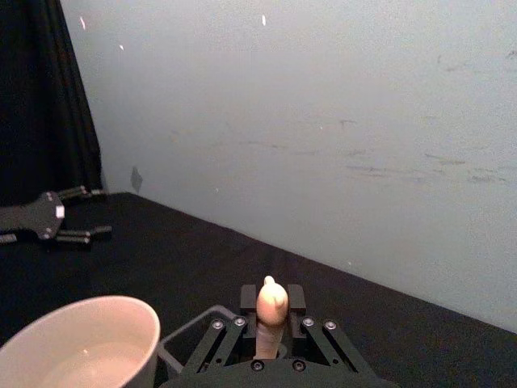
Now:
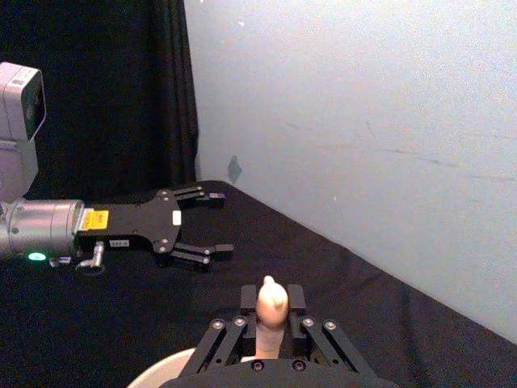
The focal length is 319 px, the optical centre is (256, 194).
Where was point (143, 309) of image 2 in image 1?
[39, 305]
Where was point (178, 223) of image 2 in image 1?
[61, 215]
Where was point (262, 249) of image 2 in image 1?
[158, 241]
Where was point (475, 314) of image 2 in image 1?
[319, 258]
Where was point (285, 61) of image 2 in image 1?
[161, 77]
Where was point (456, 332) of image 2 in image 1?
[303, 272]
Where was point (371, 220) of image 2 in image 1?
[244, 201]
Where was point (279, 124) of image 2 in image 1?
[165, 133]
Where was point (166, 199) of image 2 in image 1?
[50, 199]
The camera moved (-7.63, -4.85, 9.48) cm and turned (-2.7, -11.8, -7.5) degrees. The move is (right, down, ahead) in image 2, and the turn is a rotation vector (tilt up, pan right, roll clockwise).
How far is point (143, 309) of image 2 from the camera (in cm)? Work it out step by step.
Same point in image 1: (39, 305)
Lens distortion: small
Without the rotation = (39, 305) rotated by (2.7, 11.8, 7.5) degrees = (116, 256)
Disparity in y = 256 − 309 = -53 px
Pixels from centre = 256 − 194 = 62 px
Depth = (focal length × move down − pixels from centre × move ahead) ÷ disparity = (319 × (-4.85) − 62 × 9.48) ÷ (-53) = (-1547.15 − 587.76) ÷ (-53) = -2134.91 ÷ (-53) = 40.3 cm
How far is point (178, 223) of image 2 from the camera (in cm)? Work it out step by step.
Same point in image 1: (61, 215)
Lens distortion: small
Without the rotation = (61, 215) rotated by (2.7, 11.8, 7.5) degrees = (142, 180)
Disparity in y = 180 − 223 = -43 px
Pixels from centre = 180 − 194 = -14 px
Depth = (focal length × move down − pixels from centre × move ahead) ÷ disparity = (319 × (-4.85) − (-14) × 9.48) ÷ (-43) = (-1547.15 − (-132.72)) ÷ (-43) = -1414.43 ÷ (-43) = 32.9 cm
